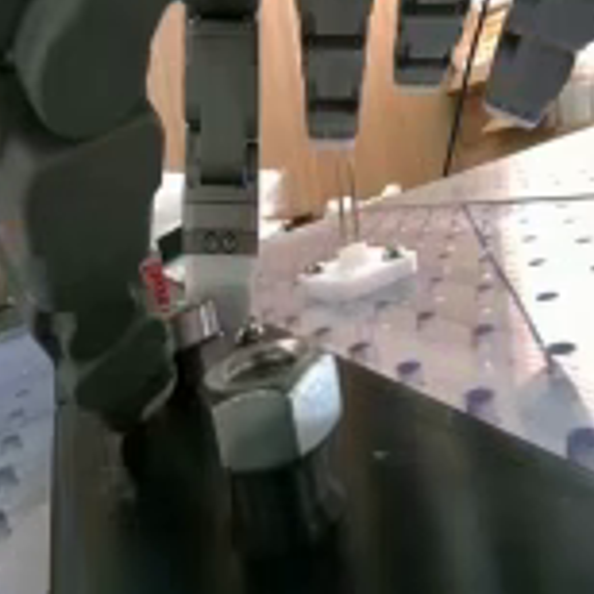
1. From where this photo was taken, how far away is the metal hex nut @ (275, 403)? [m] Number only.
0.070
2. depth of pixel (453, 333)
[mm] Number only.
146
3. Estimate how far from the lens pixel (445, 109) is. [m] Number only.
3.181
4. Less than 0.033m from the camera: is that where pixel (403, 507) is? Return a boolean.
False
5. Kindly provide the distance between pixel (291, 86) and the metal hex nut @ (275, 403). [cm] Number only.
274.4
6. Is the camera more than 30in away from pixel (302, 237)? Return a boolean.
False
